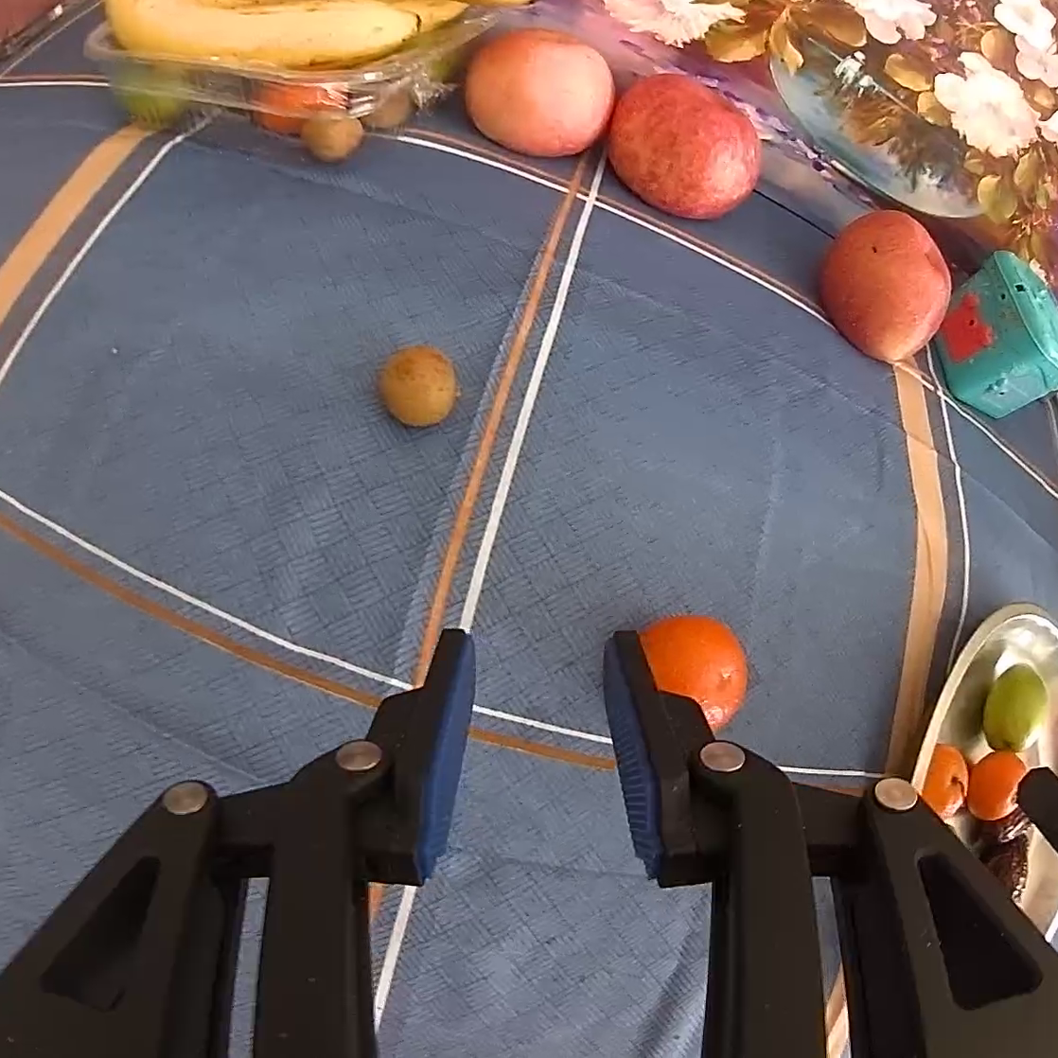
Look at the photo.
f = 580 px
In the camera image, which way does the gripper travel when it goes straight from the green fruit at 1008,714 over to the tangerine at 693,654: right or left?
left

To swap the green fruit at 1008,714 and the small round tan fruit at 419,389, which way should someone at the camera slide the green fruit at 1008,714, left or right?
left

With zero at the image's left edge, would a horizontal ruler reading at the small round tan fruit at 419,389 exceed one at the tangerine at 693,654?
no

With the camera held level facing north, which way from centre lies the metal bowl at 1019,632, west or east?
east

